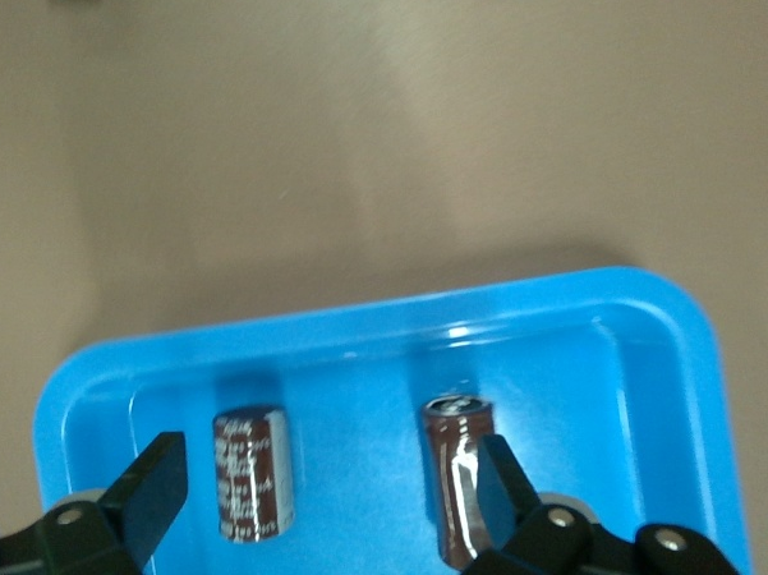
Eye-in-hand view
* **tool tip to the dark brown capacitor seen at (x=252, y=454):** 41mm
